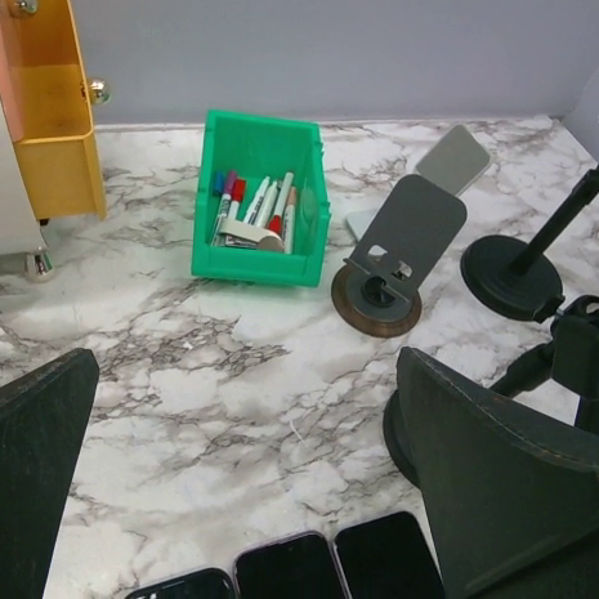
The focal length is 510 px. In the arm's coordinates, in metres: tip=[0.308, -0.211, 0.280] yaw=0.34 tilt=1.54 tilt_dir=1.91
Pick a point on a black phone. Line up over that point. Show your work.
Black phone: pixel (387, 563)
Where the gripper would land: (197, 551)
Offset right in the image ≈ 0.135 m
Offset up in the image ≈ -0.005 m
Image right, in the arm's axes = (cos(yaw), sin(yaw)) = (cos(0.34), sin(0.34)) = (0.943, 0.333)
Image up, in the arm's axes = (-sin(yaw), cos(yaw)) = (-0.333, 0.943)
Move = offset right * image right + offset up * image up = 0.135 * (0.943, 0.333) + (-0.005) * (-0.333, 0.943) = (0.129, 0.040) m
New position = tip + move = (0.308, -0.211) + (0.129, 0.040) = (0.437, -0.171) m
Distance to move = sqrt(0.129^2 + 0.040^2) = 0.135 m
Lined up already (within 0.02 m)? 0.135 >= 0.02, so no
